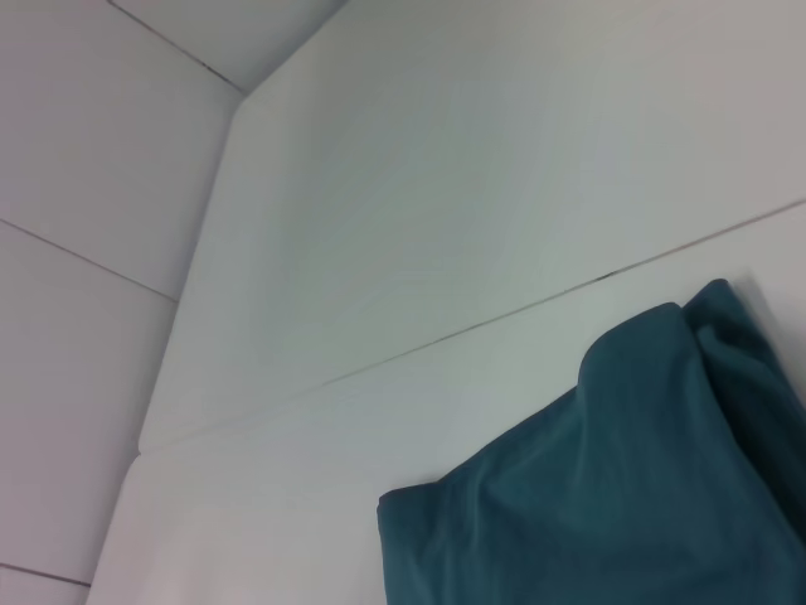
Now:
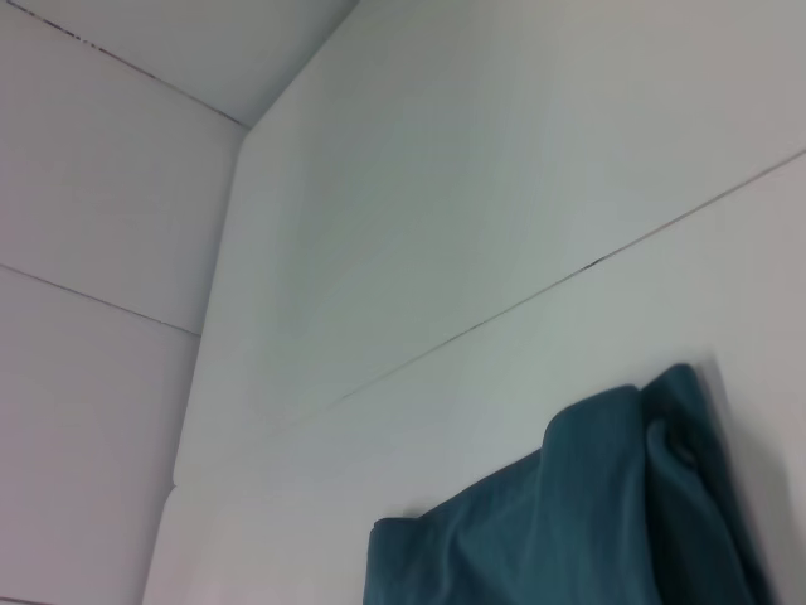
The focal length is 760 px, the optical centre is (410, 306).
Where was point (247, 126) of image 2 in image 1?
[244, 91]
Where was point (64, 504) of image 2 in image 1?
[24, 462]
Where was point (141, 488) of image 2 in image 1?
[104, 452]
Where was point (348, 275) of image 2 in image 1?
[341, 257]
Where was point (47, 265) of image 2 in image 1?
[25, 214]
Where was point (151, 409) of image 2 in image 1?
[121, 371]
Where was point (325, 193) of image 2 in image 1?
[323, 170]
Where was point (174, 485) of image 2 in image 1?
[138, 453]
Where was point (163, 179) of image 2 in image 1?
[152, 136]
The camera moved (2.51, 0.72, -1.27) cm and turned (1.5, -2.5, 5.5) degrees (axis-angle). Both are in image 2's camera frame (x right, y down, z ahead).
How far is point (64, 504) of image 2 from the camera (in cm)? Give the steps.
In image 1: (24, 462)
Lens distortion: small
With the camera's turn undone = (24, 462) rotated by (-1.5, 2.5, -5.5) degrees = (80, 514)
Disparity in x = 80 − 64 = 16 px
Pixels from centre = 80 − 410 = -330 px
Depth = (focal length × move right − pixels from centre × move ahead) / disparity = (760 × 2.51 − (-330) × (-1.27)) / 16 = (1907.6 − 419.1) / 16 = 1488.5 / 16 = 93.0 cm
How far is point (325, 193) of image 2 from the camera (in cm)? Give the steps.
In image 1: (323, 170)
Lens distortion: small
With the camera's turn undone = (323, 170) rotated by (-1.5, 2.5, -5.5) degrees = (345, 198)
Disparity in x = 345 − 325 = 20 px
Pixels from centre = 345 − 410 = -65 px
Depth = (focal length × move right − pixels from centre × move ahead) / disparity = (760 × 2.51 − (-65) × (-1.27)) / 20 = (1907.6 − 82.55) / 20 = 1825.05 / 20 = 91.3 cm
